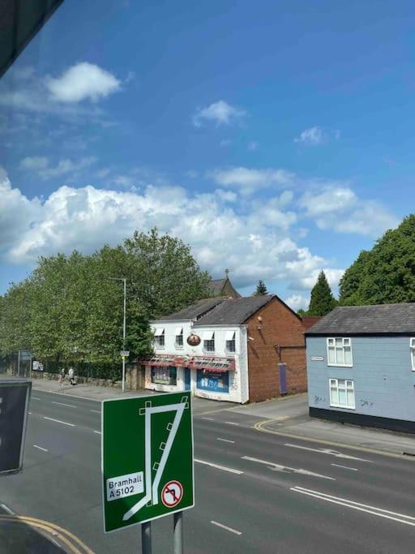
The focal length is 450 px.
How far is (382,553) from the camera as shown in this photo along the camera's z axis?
827 centimetres

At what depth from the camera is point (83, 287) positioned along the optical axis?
45156 millimetres

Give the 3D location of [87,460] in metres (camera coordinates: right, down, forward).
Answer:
(-4.05, 6.17, 15.17)

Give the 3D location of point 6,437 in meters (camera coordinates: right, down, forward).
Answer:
(-1.43, 1.14, 3.20)

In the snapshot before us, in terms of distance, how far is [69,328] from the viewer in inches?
1773

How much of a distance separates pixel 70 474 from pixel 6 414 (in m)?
11.6

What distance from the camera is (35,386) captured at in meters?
46.0

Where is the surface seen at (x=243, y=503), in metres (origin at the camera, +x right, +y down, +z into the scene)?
(0.88, 5.50, 10.97)

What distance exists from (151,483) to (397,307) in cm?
2267

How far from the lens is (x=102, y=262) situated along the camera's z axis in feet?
144

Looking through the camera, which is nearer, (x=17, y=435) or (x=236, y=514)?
(x=17, y=435)

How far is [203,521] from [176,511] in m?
7.24

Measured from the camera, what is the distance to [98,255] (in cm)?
5212

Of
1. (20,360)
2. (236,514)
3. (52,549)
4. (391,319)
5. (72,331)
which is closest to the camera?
(20,360)

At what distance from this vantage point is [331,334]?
81.0 feet

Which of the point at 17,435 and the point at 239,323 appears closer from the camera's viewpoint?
the point at 17,435

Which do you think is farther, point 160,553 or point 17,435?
point 160,553

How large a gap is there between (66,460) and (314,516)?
28.8 ft

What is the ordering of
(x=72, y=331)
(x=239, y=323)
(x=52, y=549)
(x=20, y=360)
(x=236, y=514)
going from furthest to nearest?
1. (x=72, y=331)
2. (x=239, y=323)
3. (x=236, y=514)
4. (x=52, y=549)
5. (x=20, y=360)

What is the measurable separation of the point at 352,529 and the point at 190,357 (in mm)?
25574

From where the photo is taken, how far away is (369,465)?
15750 mm

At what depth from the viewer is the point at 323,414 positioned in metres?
24.7

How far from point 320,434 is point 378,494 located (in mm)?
9725
